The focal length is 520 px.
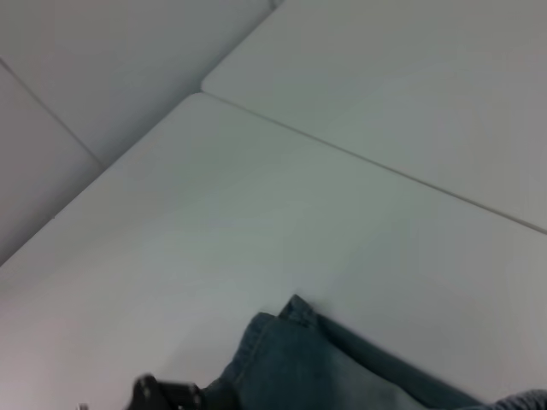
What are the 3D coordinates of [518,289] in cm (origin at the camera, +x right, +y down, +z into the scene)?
(19.6, 6.8, 42.8)

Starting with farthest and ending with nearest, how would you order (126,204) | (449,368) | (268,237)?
1. (126,204)
2. (268,237)
3. (449,368)

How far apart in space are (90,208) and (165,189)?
127 millimetres

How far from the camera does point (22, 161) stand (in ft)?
2.421

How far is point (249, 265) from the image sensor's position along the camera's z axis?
56.3cm

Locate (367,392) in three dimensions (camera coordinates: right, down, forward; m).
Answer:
(0.071, 0.148, 0.414)

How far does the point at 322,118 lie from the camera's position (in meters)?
0.665

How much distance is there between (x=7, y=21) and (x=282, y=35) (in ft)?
1.284

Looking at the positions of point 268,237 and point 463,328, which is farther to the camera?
point 268,237

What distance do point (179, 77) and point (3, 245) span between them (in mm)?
370

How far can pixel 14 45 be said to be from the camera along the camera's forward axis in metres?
0.656

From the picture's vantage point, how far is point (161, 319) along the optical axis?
56.6 centimetres

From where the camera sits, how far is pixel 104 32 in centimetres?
72.3

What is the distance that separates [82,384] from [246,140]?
0.356 m

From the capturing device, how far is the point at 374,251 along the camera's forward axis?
508 millimetres

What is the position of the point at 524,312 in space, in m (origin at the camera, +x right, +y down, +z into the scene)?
(0.195, 0.084, 0.415)

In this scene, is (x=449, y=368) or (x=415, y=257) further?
(x=415, y=257)

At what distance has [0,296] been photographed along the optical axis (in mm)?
706

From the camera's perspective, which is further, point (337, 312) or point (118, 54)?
point (118, 54)

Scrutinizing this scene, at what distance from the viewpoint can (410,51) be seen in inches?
26.56

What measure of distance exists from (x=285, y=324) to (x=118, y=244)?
0.299 m

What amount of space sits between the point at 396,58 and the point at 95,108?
0.437 meters

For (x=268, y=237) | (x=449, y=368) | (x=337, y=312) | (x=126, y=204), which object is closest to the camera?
(x=449, y=368)
